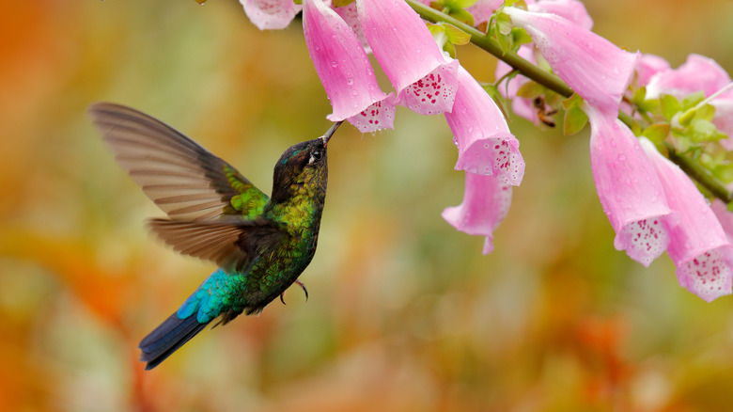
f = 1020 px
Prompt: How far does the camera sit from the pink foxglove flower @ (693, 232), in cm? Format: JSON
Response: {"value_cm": 26.6}

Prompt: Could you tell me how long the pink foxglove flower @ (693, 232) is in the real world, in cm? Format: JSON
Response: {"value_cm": 4.6}

